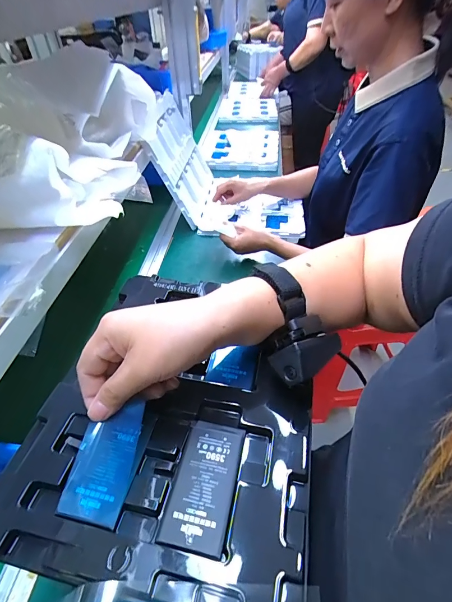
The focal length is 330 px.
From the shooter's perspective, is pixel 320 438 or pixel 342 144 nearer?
pixel 342 144

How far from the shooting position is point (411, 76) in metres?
0.622

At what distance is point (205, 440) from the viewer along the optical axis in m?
0.264

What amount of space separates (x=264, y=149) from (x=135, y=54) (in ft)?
1.800

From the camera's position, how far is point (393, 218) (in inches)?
24.77

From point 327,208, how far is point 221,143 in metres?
0.708

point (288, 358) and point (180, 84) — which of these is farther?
point (180, 84)

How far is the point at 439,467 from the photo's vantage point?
0.150 metres

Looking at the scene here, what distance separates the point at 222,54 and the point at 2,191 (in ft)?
5.783

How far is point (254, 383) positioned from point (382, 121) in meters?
0.570

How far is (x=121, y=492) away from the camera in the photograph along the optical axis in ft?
0.774

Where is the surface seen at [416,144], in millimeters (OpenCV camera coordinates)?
(330, -270, 573)

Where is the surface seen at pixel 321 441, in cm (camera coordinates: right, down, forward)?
(36.2, 53.7, 126.2)

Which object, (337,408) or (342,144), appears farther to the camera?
(337,408)

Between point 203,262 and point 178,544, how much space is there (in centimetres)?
65.0

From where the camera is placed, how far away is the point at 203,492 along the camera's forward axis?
0.769 feet

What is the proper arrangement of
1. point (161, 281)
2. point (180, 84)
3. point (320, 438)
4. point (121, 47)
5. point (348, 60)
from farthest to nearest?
1. point (320, 438)
2. point (121, 47)
3. point (180, 84)
4. point (348, 60)
5. point (161, 281)

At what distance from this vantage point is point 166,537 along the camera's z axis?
0.704 ft

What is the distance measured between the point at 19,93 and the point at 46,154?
283mm

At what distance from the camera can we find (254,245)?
757mm

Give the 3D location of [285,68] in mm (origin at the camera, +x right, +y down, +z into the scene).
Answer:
(287, -1116, 1592)

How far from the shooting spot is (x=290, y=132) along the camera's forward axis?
2418 millimetres

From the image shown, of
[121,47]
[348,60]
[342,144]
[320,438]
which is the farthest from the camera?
[320,438]
